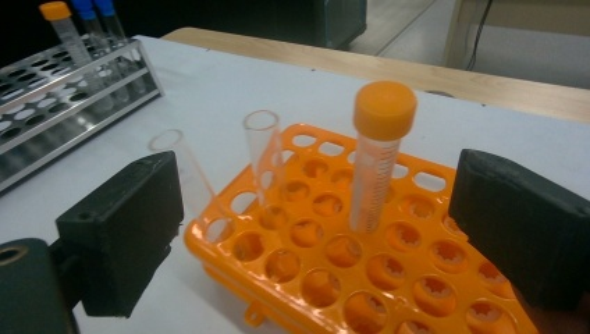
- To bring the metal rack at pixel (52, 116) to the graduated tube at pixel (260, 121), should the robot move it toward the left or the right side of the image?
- right
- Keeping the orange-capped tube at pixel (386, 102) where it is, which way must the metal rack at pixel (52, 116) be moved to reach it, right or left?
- right
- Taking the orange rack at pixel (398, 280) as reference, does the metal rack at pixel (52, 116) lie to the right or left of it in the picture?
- left
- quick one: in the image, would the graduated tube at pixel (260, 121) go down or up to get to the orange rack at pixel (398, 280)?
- down
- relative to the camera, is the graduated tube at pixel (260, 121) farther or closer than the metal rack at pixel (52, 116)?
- closer
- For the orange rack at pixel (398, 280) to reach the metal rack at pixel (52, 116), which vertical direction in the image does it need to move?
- up
